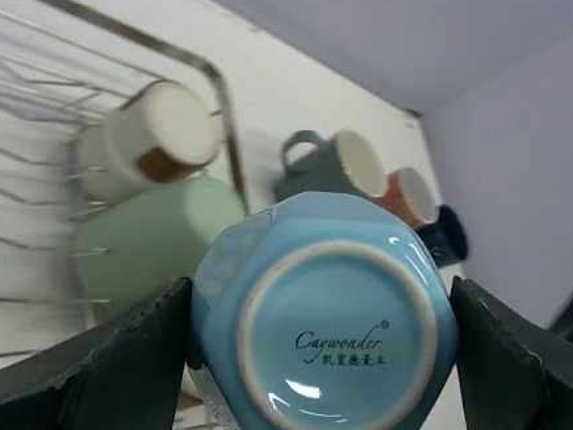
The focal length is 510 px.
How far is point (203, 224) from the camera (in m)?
0.318
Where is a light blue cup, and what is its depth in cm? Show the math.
Location: (323, 349)
Edges: (192, 328), (456, 328)
Size in pixels = 456 - 192 = 264 px
Actual size ~ 6.7 cm
Depth = focal length * actual size / size in pixels = 510 * 6.7 / 264 = 12.9 cm
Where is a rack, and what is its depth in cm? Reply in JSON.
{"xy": [12, 83], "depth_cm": 39.4}
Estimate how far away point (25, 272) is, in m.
0.351
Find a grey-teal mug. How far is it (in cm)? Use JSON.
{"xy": [342, 165], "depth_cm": 52.5}
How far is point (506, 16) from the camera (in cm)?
84.7
